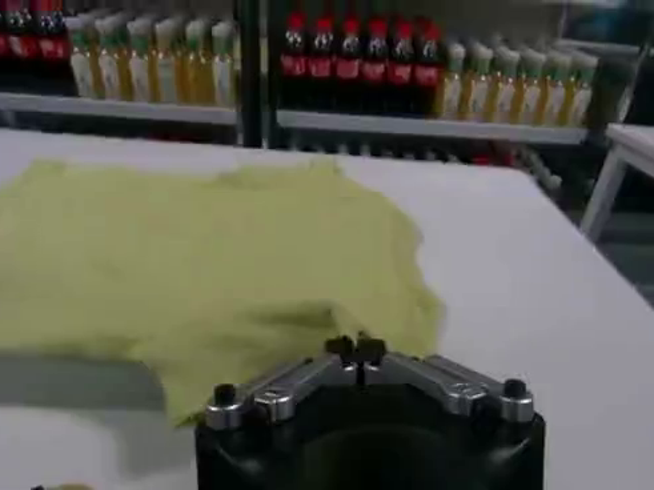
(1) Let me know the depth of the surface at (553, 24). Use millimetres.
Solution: 1423 millimetres
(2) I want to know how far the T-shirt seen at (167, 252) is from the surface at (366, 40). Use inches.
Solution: 37.3 inches
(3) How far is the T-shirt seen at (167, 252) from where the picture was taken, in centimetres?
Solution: 44.7 centimetres
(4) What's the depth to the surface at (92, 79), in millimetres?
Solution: 1197 millimetres
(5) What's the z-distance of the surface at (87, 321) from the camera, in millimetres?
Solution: 348 millimetres
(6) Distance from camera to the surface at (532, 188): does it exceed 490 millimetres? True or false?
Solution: true
